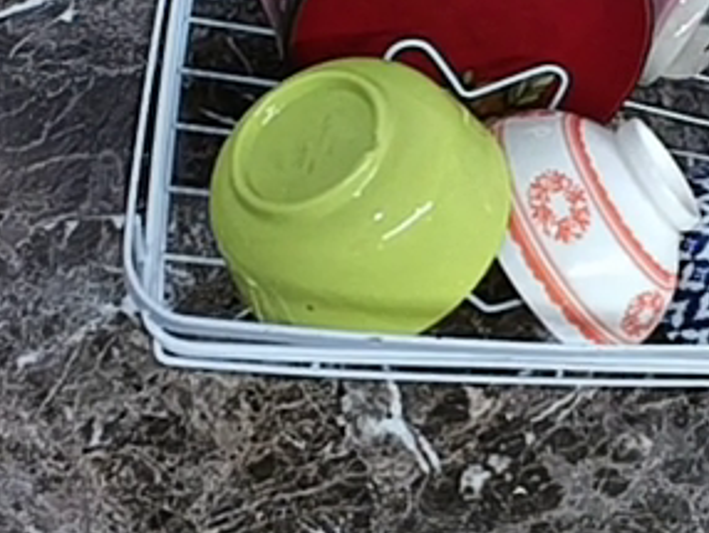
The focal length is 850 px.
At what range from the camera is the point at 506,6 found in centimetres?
33.6

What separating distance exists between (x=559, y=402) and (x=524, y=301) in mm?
108

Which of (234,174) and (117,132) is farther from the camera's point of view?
(117,132)

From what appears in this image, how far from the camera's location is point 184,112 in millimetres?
385

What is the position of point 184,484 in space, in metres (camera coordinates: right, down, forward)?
(-0.067, 0.086, 0.325)

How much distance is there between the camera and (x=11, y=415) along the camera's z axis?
31.4cm

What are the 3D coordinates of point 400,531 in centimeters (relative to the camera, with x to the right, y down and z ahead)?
(1.7, 11.0, 34.2)

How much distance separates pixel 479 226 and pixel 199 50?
18.9cm

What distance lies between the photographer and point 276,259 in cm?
27.5

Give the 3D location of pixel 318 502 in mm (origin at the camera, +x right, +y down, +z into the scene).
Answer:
(-16, 95, 338)

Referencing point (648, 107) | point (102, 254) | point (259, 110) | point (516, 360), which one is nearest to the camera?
point (516, 360)

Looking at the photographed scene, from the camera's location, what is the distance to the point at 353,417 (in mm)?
356

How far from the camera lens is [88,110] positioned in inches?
14.66

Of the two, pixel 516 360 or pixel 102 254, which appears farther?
pixel 102 254

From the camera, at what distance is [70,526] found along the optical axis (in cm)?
30.5

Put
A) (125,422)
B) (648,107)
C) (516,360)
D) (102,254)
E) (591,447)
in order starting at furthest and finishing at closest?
1. (648,107)
2. (591,447)
3. (102,254)
4. (125,422)
5. (516,360)

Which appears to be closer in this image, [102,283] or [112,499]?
[112,499]

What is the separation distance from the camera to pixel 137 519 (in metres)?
0.313

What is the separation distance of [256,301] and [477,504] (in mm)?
139

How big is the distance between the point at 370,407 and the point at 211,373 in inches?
2.69

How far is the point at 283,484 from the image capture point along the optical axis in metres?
0.337

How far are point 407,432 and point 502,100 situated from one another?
0.490 ft

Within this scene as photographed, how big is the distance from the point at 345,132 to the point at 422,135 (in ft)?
0.083
